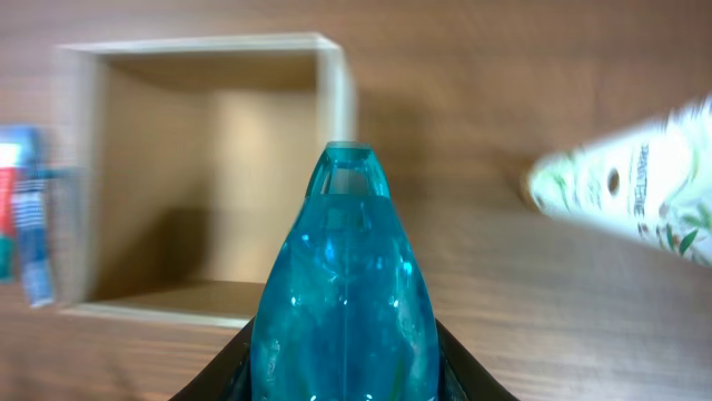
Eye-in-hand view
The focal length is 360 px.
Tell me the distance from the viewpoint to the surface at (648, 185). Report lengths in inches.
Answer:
6.6 in
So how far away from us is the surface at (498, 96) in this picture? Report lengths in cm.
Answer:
31.4 cm
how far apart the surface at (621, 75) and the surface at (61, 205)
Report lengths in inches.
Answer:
21.4 in
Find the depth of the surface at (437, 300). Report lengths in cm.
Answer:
32.1 cm
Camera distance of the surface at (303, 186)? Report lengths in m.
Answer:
0.334 m
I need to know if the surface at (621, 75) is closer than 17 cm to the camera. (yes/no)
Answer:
no
